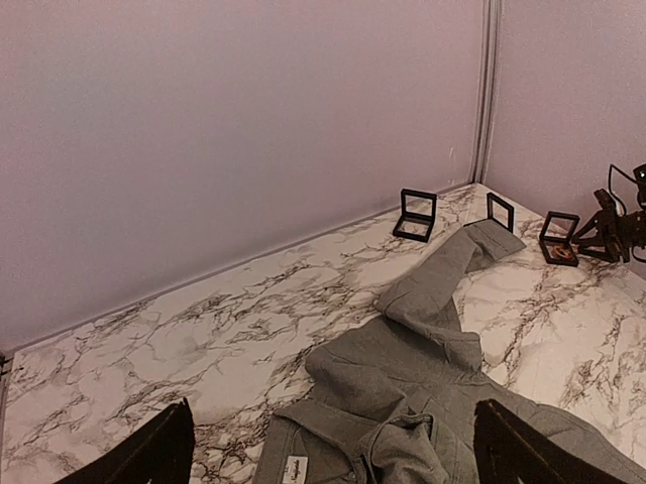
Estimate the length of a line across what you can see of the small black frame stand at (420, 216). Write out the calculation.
True size ≈ 7.0 cm
Edge pixels: (400, 212), (434, 219)
Apparent size = sqrt((434 - 400)^2 + (219 - 212)^2) = 35 px
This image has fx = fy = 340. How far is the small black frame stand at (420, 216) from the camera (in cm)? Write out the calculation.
Depth = focal length * true size / apparent size = 340 * 7.0 / 35 = 68.0 cm
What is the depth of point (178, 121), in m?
0.450
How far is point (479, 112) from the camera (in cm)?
75.8
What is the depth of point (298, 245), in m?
0.636
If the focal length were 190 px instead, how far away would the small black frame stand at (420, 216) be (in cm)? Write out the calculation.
Depth = focal length * true size / apparent size = 190 * 7.0 / 35 = 38.0 cm
